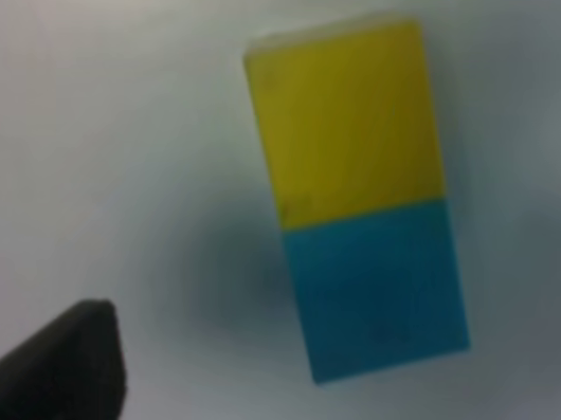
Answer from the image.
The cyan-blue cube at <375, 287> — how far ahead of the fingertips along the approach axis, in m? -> 0.035
